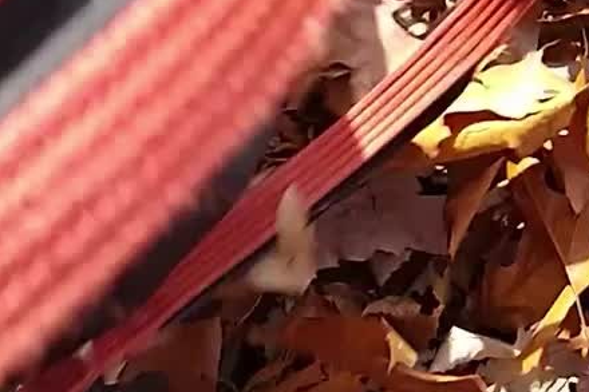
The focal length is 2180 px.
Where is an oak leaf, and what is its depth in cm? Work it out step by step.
Pixel: (501, 113)
Endpoints: (418, 150), (573, 83)
Apparent size = sqrt((573 - 418)^2 + (150 - 83)^2) = 169 px
Real size ≈ 7.7 cm
Depth = focal length * real size / apparent size = 2180 * 7.7 / 169 = 99.3 cm
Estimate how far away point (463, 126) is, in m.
0.992
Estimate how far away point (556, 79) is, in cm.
99.9
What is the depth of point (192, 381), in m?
1.029
